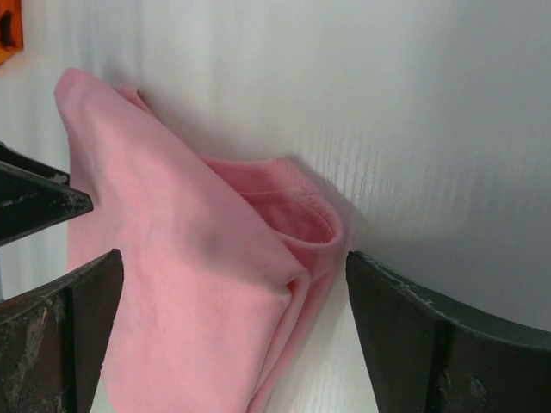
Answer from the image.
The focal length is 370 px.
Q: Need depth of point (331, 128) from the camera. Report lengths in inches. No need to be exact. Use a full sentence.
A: The estimated depth of point (331, 128) from the camera is 6 in.
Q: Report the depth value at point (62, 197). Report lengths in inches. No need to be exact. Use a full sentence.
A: The camera is separated from point (62, 197) by 9 in.
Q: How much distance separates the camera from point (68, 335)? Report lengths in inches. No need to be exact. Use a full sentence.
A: From the viewpoint of this photo, point (68, 335) is 4 in away.
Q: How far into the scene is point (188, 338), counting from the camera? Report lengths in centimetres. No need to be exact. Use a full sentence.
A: The distance between the lens and point (188, 338) is 20 cm.
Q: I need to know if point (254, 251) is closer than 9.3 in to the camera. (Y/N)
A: Y
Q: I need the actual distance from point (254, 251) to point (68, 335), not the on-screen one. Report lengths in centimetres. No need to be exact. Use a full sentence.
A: A string stretched from point (254, 251) to point (68, 335) would measure 8 cm.
